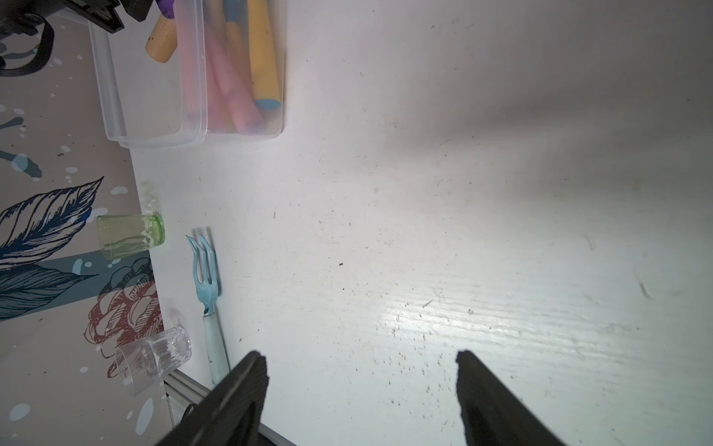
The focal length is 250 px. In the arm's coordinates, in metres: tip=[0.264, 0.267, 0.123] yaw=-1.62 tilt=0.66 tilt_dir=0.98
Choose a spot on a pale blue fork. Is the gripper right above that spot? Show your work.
Pale blue fork: pixel (204, 254)
Where the gripper would land: (442, 273)
Offset right in the image ≈ -0.356 m
Offset up in the image ≈ -0.040 m (measured in the arm's xy plane; from this camera angle, the point appears above the landing spot)
Image right, in the arm's axes = (cos(yaw), sin(yaw)) = (cos(-1.62), sin(-1.62)) = (-0.049, -0.999)
Image up, in the arm's axes = (-sin(yaw), cos(yaw)) = (0.999, -0.049)
Move = offset right * image right + offset up * image up = -0.356 * (-0.049, -0.999) + (-0.040) * (0.999, -0.049) = (-0.023, 0.358) m
New position = tip + move = (0.264, 0.267) + (-0.023, 0.358) = (0.241, 0.625) m
Length of the move = sqrt((-0.023)^2 + 0.358^2) = 0.359 m
Lined up (within 0.02 m)? 0.359 >= 0.02, so no
